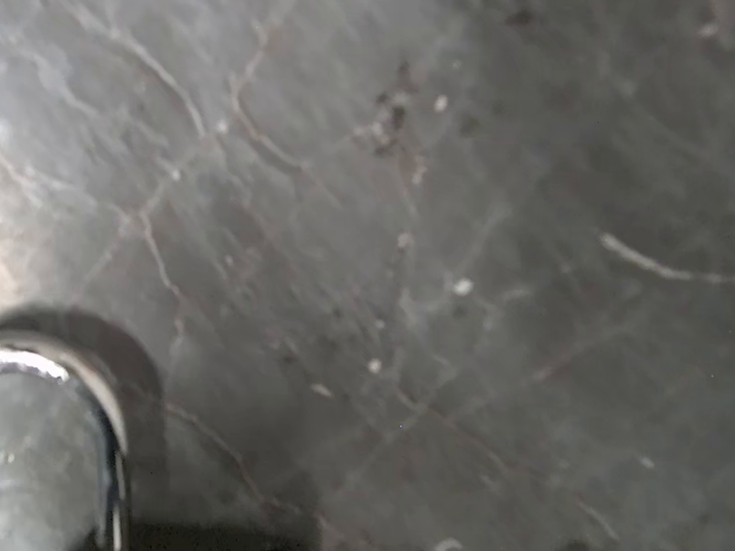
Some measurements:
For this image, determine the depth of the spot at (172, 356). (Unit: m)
0.078 m

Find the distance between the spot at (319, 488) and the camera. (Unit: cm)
9.2 cm

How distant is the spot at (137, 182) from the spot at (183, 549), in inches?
2.0 in

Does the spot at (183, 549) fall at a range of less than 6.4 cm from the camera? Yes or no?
No

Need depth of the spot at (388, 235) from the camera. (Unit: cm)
7.9 cm

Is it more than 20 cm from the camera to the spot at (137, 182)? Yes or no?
No

